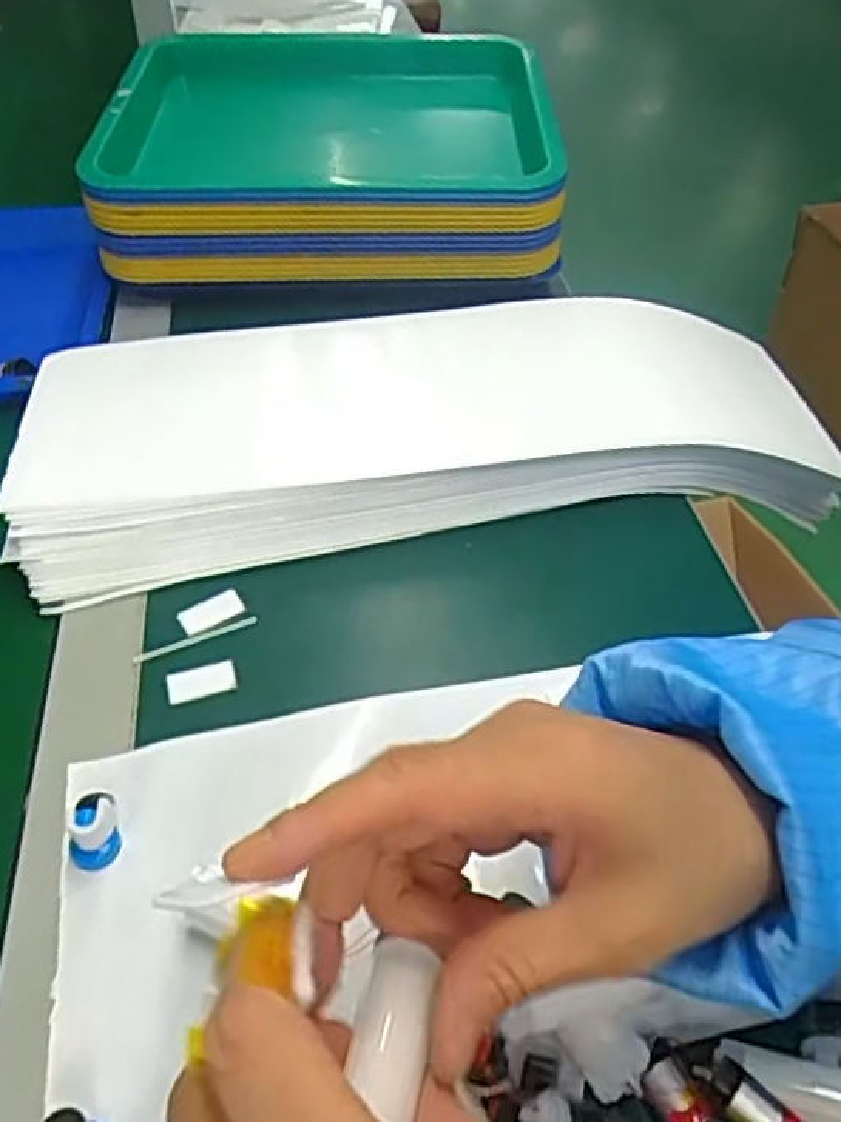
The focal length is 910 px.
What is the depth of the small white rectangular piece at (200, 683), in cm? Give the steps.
Edges: (166, 691), (236, 674)
Actual size ≈ 3.3 cm
Apparent size = √((236 − 166)² + (691 − 674)²) = 72 px
Distance from the camera = focal length × actual size / apparent size = 910 × 3.3 / 72 = 41.7 cm
